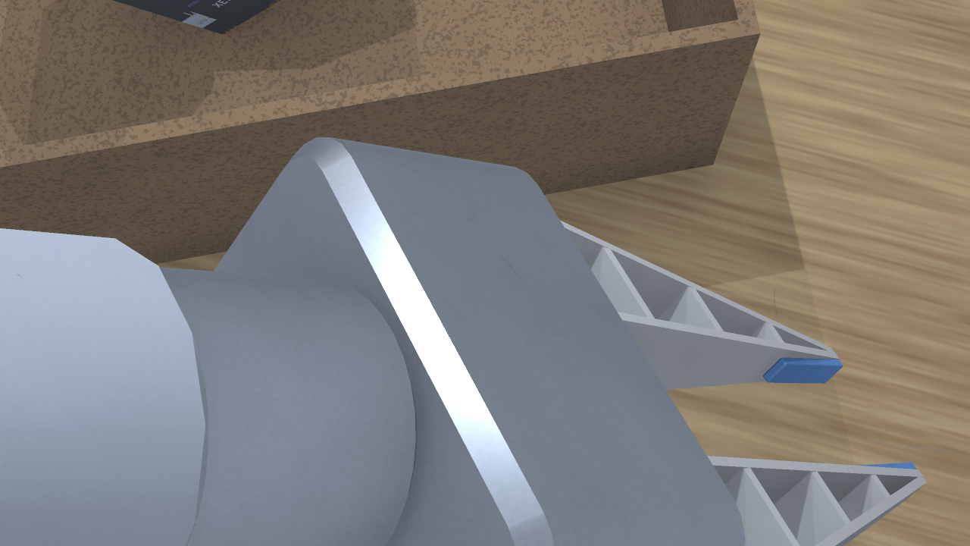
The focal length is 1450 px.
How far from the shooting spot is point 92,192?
0.478 meters

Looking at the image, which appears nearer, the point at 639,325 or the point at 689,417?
the point at 639,325

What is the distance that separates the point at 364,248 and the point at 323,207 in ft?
0.045

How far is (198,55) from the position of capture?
581mm

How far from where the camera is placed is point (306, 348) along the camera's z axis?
0.218m

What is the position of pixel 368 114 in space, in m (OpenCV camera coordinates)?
(-0.037, -0.050, 0.456)

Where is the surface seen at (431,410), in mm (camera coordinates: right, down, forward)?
(-8, 22, 229)

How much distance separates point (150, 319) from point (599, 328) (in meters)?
0.093

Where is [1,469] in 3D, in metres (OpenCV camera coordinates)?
(-0.059, 0.024, 0.176)

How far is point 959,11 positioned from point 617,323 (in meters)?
0.372

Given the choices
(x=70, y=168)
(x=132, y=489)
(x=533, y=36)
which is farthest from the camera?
(x=533, y=36)

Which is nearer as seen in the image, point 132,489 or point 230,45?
point 132,489

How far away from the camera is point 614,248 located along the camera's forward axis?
12.89 inches

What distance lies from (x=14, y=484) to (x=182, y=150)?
0.290 m

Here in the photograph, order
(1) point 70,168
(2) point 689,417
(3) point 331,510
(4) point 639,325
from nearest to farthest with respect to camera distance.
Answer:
(3) point 331,510, (4) point 639,325, (1) point 70,168, (2) point 689,417

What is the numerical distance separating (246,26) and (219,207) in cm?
10.4

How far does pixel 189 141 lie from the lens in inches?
17.79

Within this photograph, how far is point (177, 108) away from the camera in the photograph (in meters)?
0.575

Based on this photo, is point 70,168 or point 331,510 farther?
point 70,168

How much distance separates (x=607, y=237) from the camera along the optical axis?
559 mm

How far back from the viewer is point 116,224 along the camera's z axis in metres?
0.511

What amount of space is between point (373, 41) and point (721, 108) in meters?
0.151

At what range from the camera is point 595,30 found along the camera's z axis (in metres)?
0.579
